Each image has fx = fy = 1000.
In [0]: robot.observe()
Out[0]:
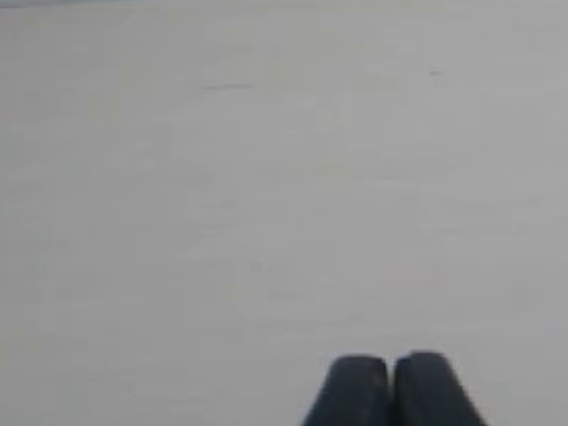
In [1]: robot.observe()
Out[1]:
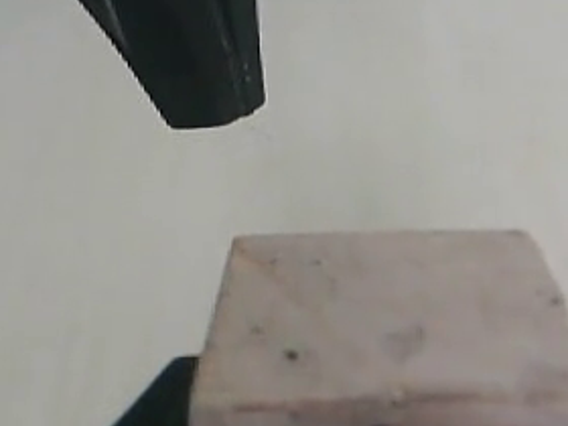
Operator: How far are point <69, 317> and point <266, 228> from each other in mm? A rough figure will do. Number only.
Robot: 100
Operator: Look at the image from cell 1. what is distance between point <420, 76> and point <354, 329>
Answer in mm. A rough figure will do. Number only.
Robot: 510
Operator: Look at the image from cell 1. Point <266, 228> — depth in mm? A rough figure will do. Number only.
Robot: 493
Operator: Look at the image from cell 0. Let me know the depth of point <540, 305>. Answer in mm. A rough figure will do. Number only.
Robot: 400
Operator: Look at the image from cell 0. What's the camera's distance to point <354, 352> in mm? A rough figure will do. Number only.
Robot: 391
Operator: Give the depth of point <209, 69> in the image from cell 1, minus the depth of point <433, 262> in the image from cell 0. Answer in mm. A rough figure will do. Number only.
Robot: -202
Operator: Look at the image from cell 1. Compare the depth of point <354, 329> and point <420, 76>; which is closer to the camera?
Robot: point <354, 329>
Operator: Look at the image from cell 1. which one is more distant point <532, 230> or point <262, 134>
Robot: point <262, 134>
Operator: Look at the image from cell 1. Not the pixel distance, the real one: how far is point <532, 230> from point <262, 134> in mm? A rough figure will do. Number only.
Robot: 166
